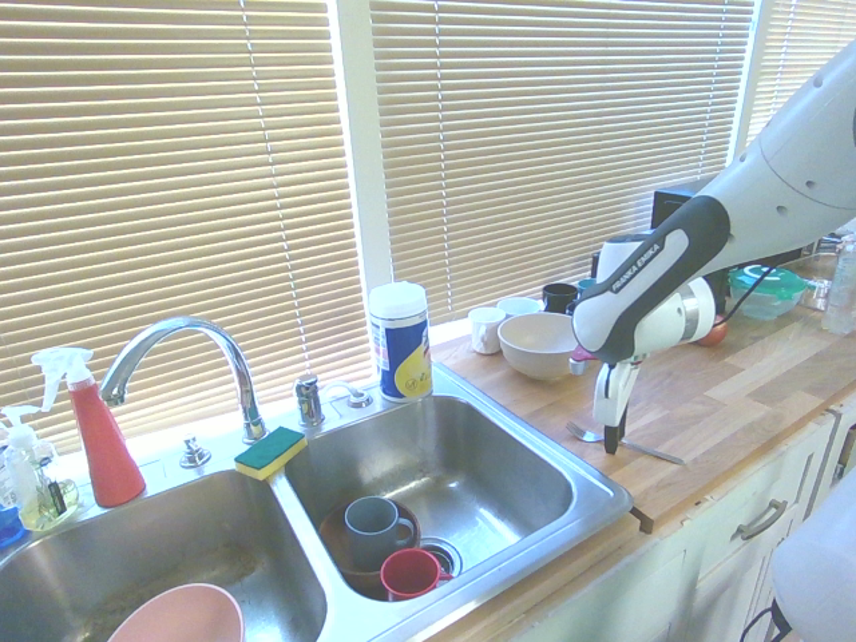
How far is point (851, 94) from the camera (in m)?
0.38
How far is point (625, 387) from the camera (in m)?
0.77
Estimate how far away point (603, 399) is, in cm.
73.5
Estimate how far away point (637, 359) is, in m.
0.76
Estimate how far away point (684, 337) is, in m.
0.65
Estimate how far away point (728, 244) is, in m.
0.48
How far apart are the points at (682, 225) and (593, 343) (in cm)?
18.2
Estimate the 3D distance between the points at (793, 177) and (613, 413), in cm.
39.3
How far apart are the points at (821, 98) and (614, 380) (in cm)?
41.4
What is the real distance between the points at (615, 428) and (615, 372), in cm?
11.0
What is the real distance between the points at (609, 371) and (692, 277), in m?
0.23
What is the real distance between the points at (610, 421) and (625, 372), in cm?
7.3
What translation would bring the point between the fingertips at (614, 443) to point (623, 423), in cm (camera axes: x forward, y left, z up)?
1.4, -2.1, 3.0
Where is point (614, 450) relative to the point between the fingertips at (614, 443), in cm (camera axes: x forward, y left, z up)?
-4.4, 1.5, 0.0
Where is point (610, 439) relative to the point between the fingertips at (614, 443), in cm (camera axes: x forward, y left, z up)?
-5.2, 2.5, 1.8
